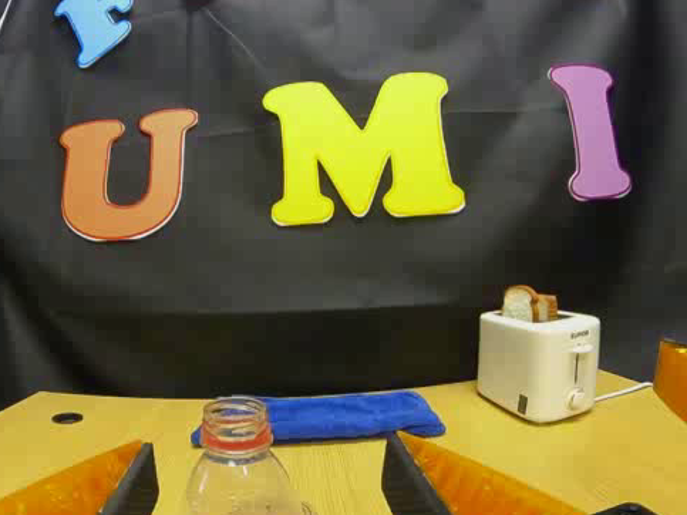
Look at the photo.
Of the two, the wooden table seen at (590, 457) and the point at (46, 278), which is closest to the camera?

Should be the wooden table seen at (590, 457).

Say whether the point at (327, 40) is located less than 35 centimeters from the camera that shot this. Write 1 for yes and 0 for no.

0

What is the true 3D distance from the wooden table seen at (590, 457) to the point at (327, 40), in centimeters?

Estimated: 85.3 centimeters.

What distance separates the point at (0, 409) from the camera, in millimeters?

About 694 millimeters from the camera.

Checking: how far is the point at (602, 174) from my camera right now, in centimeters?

76.7 centimeters, roughly.

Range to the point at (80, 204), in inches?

Approximately 28.9 inches.

